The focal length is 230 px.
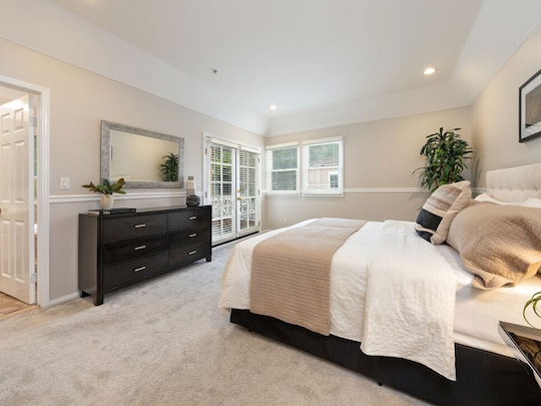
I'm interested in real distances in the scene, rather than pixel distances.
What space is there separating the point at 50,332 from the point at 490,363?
287 centimetres

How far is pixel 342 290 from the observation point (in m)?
1.34

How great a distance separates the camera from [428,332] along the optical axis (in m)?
1.11

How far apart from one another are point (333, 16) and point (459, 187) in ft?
6.37

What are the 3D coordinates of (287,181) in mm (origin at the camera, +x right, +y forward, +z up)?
(400, 5352, 488)

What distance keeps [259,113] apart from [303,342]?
4444mm

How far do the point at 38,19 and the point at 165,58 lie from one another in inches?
45.0

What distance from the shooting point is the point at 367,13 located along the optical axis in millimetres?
2143

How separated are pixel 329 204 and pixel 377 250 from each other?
3302mm

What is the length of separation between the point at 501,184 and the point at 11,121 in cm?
493

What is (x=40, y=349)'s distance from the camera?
1.68m

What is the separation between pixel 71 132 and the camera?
2.43m

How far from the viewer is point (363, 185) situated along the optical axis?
14.4ft

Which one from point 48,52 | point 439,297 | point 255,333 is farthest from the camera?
point 48,52

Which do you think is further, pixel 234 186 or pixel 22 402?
pixel 234 186

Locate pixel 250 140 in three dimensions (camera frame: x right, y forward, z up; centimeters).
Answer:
(-41, 509, 136)

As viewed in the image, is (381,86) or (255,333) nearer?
(255,333)

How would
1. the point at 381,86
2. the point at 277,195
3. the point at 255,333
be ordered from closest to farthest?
the point at 255,333
the point at 381,86
the point at 277,195

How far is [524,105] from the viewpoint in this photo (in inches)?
74.2

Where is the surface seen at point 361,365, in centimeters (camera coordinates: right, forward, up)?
(54, 136, -97)

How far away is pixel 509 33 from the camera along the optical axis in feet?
6.48

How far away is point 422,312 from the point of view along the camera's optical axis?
3.66 ft
